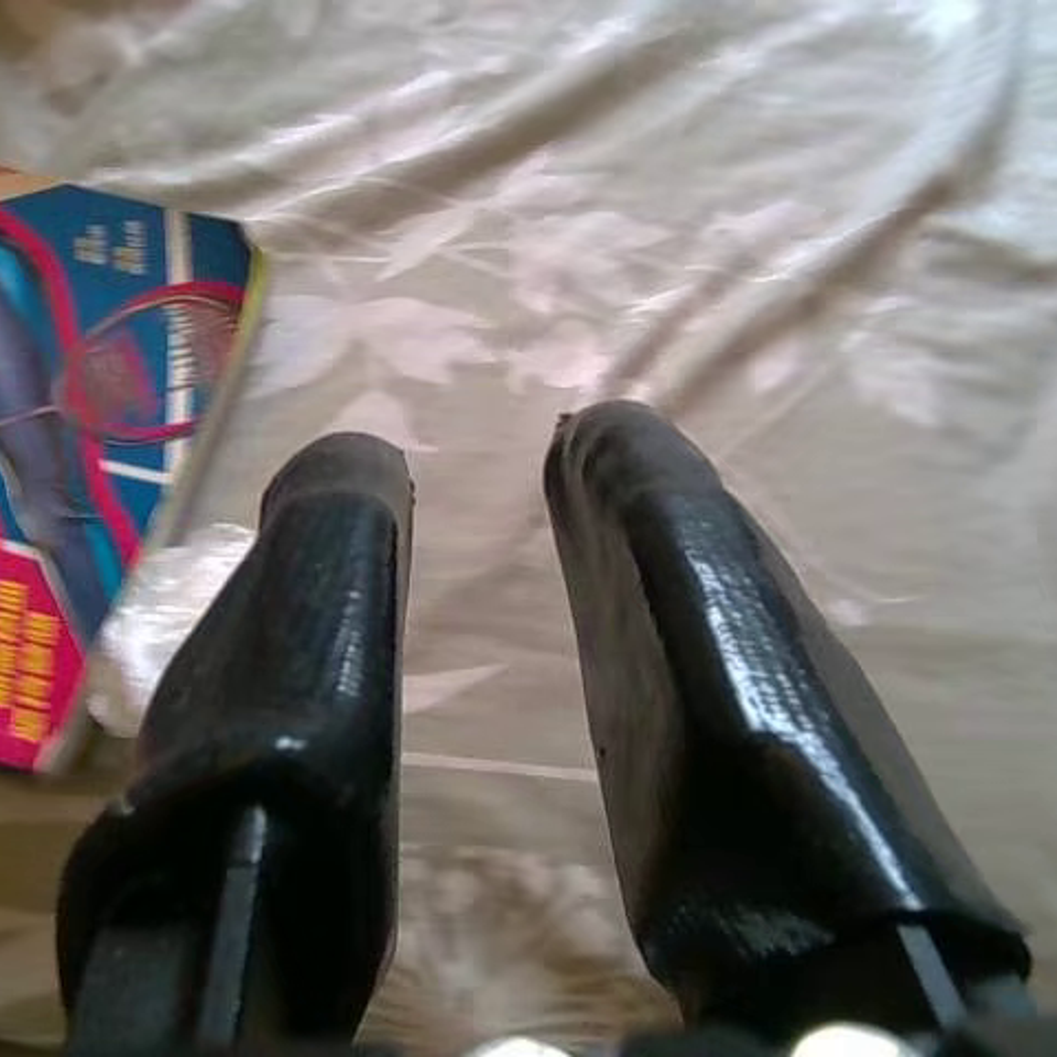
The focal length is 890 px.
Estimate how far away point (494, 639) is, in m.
0.241
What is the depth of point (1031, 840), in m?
0.243
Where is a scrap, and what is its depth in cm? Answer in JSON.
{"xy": [168, 617], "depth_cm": 21.6}
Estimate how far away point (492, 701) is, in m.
0.235
